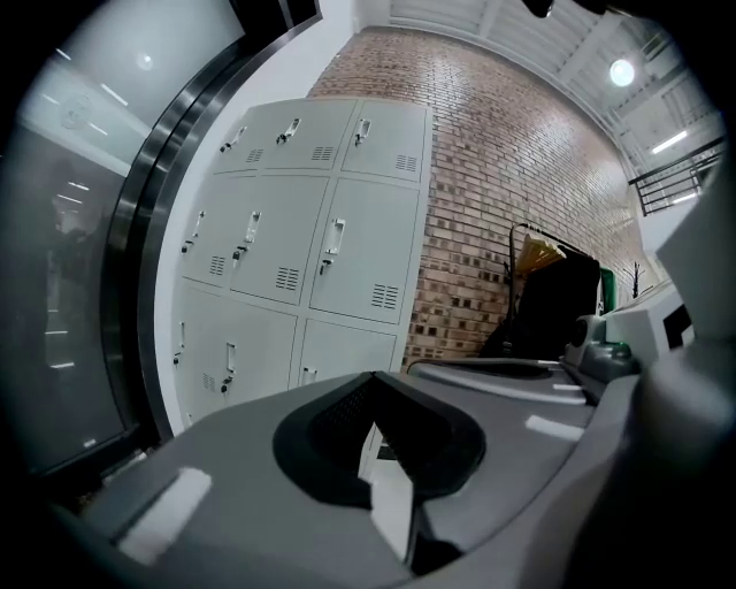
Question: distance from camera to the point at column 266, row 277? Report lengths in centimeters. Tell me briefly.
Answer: It's about 48.3 centimetres away.

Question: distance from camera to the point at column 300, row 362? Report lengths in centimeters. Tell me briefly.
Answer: It's about 47.4 centimetres away.

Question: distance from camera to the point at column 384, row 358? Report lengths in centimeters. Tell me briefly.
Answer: It's about 47.1 centimetres away.

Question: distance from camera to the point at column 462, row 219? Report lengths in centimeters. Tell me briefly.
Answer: It's about 90.3 centimetres away.

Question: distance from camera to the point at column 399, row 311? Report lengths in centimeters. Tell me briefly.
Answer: It's about 47.6 centimetres away.

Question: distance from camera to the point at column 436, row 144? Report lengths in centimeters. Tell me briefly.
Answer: It's about 91.7 centimetres away.

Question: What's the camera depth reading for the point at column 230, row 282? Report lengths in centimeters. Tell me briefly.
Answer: I'd estimate 48.4 centimetres.

